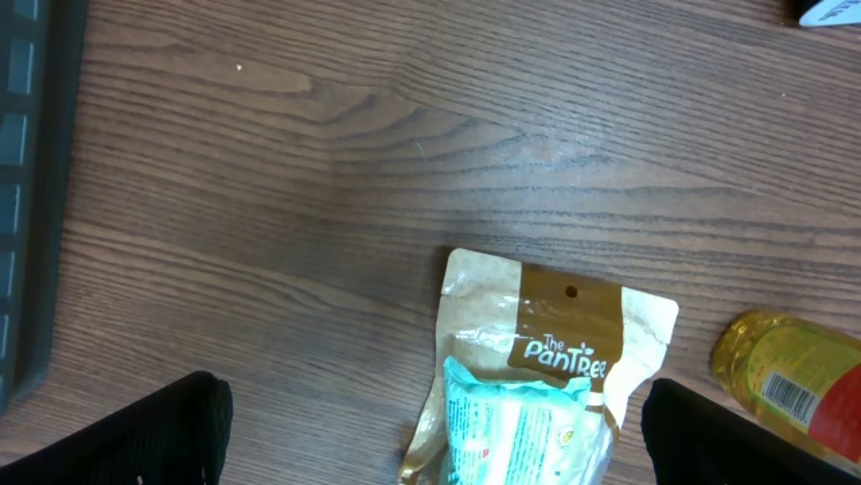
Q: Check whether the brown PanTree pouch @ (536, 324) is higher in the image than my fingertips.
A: yes
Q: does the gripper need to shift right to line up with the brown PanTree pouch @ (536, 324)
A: yes
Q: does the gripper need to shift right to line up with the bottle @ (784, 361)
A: yes
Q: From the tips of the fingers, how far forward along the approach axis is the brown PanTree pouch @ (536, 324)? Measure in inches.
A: 5.1 in
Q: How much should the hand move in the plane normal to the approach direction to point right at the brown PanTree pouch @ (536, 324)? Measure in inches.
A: 2.3 in right, 3.0 in down
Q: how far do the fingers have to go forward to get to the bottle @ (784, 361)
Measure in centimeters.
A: 11.0 cm
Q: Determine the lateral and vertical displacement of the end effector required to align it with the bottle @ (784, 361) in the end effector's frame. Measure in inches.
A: 7.5 in right, 3.4 in down
